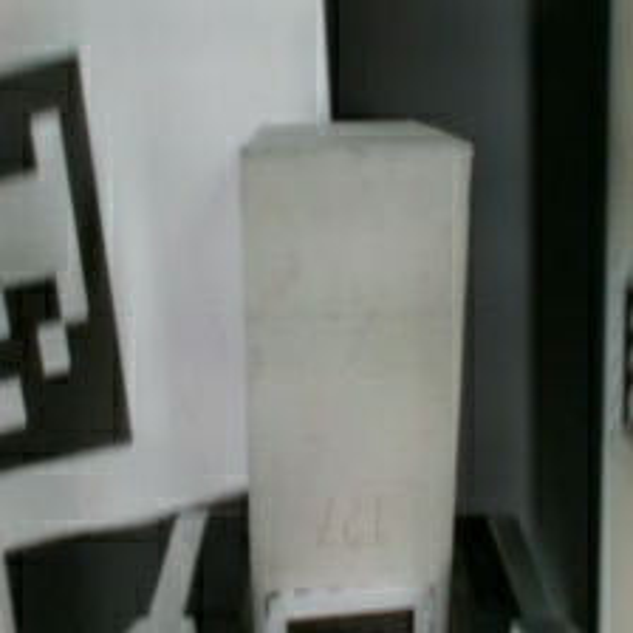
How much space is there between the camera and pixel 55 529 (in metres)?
0.108

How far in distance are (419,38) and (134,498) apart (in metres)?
0.089

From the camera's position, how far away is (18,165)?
9.4cm

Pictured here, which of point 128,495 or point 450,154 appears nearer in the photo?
point 450,154

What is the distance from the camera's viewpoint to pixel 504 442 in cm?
11.1

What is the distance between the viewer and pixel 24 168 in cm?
9.5

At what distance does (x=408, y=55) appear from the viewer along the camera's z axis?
0.313ft

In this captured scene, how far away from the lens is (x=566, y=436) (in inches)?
4.40

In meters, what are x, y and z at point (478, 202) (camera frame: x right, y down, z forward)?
(0.036, -0.014, 0.101)

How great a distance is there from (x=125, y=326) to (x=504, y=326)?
8.8 centimetres

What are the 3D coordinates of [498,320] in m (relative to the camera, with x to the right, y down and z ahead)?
(0.042, 0.001, 0.106)

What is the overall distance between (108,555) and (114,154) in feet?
0.181

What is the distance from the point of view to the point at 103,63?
0.092 meters

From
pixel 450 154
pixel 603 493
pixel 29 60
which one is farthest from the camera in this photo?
pixel 603 493

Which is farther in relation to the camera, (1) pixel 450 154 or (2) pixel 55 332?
(2) pixel 55 332

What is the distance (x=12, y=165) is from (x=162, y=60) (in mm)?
34

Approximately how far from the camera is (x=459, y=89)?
97mm

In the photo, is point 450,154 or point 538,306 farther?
point 538,306

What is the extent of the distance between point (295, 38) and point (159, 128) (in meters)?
0.031

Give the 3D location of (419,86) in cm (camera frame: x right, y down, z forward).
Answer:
(2.1, -2.7, 9.7)

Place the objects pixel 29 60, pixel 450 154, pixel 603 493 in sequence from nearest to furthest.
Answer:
pixel 450 154, pixel 29 60, pixel 603 493

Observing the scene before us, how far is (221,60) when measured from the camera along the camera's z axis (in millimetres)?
93
